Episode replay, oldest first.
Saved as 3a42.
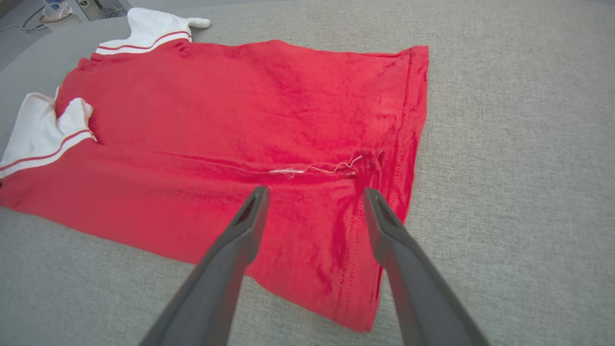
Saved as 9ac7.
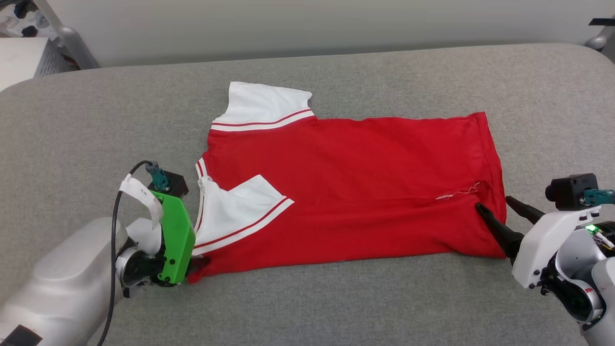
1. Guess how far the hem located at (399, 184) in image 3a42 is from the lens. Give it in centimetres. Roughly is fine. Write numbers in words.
sixteen centimetres
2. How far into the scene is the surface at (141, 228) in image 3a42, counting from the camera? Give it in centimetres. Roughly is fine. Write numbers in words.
nineteen centimetres
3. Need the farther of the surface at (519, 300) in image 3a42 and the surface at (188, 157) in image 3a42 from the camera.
the surface at (188, 157) in image 3a42
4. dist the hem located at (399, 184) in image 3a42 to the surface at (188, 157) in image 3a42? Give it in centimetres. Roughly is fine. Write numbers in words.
eighteen centimetres
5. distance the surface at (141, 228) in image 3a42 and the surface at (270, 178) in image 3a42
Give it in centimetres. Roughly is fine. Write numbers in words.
twelve centimetres
